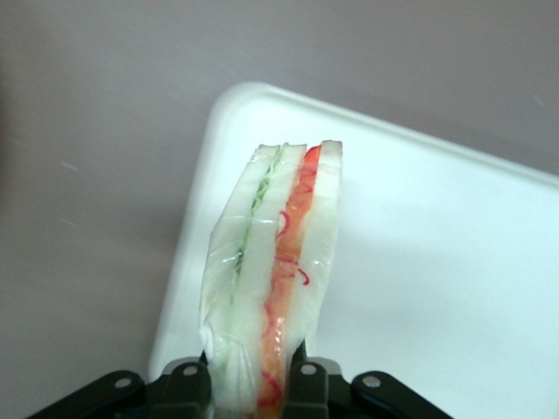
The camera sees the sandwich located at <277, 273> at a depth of 12.9 cm.
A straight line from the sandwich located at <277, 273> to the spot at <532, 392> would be 33.4 cm long.
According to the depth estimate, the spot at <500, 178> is 29.7 cm from the camera.
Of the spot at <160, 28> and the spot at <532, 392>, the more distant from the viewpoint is the spot at <532, 392>.
